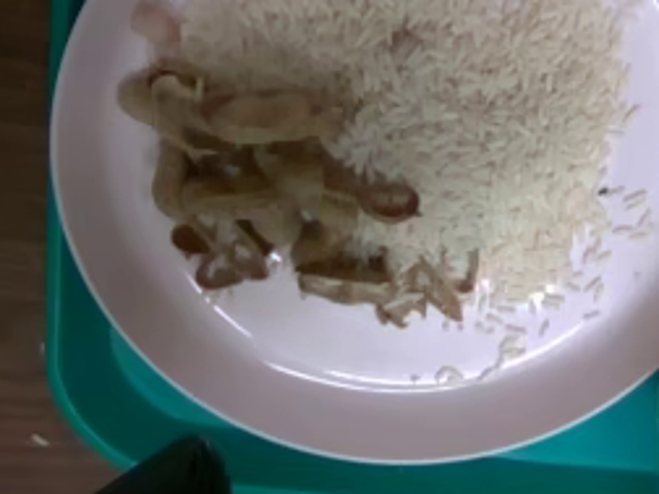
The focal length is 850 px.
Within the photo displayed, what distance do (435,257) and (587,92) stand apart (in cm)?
6.2

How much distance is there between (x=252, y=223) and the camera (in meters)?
0.24

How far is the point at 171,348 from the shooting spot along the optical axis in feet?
0.84

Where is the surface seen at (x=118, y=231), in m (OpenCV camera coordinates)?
(-0.055, -0.005, 0.243)

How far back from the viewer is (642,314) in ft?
0.81

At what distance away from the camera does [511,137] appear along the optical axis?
0.729ft

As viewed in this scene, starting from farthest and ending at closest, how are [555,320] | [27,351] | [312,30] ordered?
[27,351]
[555,320]
[312,30]

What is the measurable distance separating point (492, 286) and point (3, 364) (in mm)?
154

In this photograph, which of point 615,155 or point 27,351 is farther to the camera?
point 27,351

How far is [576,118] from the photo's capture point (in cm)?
22.2

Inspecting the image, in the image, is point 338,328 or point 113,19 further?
point 338,328

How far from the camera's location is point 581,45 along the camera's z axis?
212mm

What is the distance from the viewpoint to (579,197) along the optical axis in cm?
23.3

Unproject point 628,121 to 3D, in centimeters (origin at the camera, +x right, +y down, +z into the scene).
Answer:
(8.2, -3.4, 22.3)

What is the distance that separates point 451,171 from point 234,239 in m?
0.06

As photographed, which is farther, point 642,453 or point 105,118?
point 642,453

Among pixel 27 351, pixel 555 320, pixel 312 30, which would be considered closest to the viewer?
pixel 312 30

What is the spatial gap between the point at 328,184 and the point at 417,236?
31mm

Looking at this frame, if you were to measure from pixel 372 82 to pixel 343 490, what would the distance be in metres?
0.14

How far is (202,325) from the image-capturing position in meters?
0.26

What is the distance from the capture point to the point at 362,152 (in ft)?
0.72

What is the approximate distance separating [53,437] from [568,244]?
179 mm

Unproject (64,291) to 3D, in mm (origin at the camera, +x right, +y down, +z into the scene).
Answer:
(-73, 12, 260)
